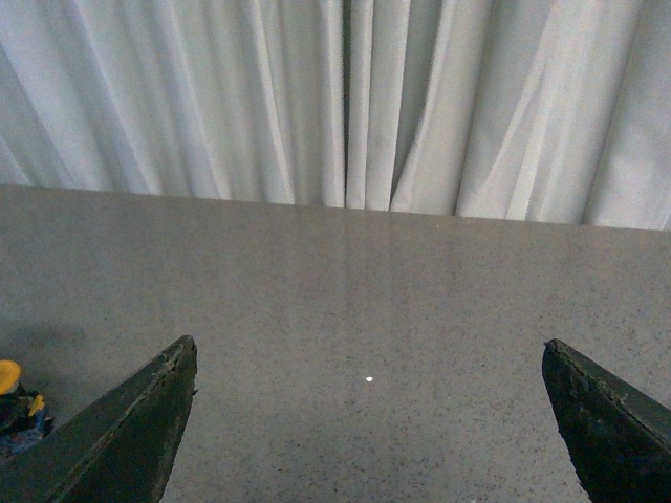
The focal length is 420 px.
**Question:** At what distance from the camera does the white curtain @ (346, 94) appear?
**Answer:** roughly 0.592 meters

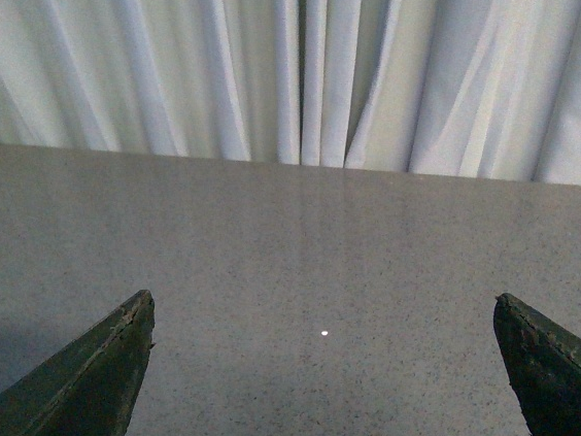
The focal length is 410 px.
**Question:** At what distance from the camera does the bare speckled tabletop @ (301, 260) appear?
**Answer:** roughly 0.482 meters

